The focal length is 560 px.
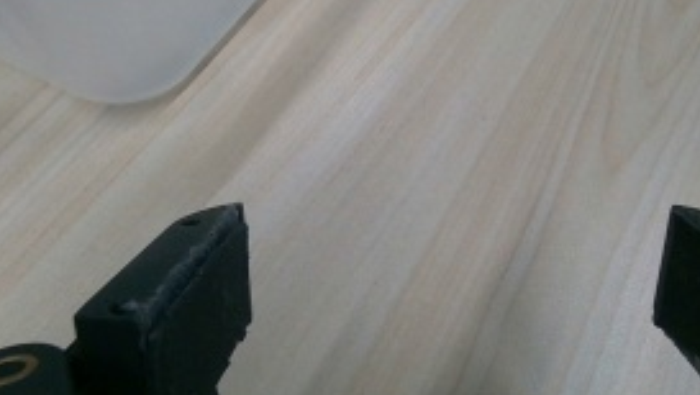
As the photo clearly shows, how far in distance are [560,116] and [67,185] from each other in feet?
0.474

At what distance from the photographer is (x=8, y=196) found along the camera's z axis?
156 mm

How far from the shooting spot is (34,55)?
14.9cm

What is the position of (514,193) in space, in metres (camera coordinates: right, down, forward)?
(0.048, -0.001, 0.157)

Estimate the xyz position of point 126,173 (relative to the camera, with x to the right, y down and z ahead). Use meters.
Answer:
(-0.061, -0.007, 0.160)

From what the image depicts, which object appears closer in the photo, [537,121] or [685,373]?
[685,373]

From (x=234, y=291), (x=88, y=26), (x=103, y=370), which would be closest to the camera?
(x=103, y=370)

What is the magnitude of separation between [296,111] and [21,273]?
0.271 ft

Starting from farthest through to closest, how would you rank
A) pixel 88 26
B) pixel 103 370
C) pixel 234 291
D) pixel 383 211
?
pixel 383 211 > pixel 88 26 > pixel 234 291 > pixel 103 370

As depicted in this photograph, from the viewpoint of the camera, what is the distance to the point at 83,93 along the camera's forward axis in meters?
0.159

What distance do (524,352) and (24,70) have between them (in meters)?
0.159

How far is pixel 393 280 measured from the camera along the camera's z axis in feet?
0.475

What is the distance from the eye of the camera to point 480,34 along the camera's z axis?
0.187 m

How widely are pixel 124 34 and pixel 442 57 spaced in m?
0.095

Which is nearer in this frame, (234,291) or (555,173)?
(234,291)

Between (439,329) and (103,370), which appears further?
(439,329)

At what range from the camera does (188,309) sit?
7.4 centimetres

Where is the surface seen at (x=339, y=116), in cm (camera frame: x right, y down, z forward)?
(-0.3, -2.4, 17.0)

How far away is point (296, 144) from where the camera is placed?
6.49 inches

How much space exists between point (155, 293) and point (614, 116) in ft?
0.503

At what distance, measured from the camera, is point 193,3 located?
147mm

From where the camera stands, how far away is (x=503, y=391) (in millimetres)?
131
